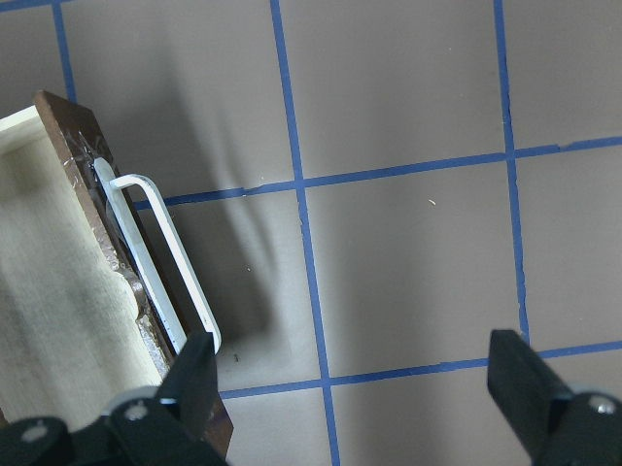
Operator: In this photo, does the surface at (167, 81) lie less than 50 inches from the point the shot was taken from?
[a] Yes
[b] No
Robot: a
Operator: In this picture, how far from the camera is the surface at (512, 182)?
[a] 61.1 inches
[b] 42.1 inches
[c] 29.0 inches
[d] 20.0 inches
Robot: d
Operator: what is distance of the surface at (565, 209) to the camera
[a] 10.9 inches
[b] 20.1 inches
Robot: b
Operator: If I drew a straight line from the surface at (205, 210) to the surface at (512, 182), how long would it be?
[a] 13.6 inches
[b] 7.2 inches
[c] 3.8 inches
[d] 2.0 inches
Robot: a
